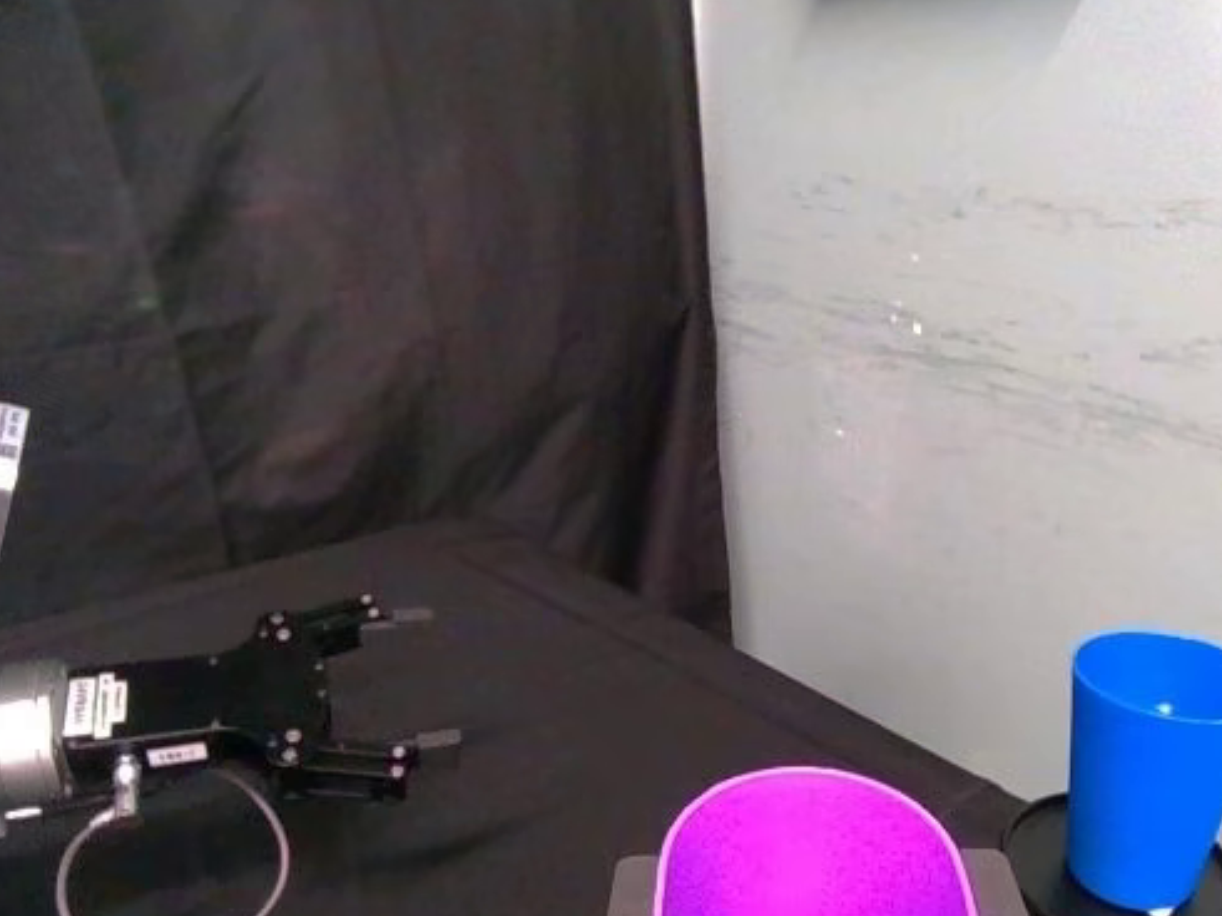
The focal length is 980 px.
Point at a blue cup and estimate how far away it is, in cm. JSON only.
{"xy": [1148, 738], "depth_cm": 30.1}
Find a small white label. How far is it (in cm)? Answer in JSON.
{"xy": [180, 755], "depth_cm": 39.7}
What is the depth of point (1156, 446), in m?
0.71
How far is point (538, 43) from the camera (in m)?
0.82
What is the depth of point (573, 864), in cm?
49.3
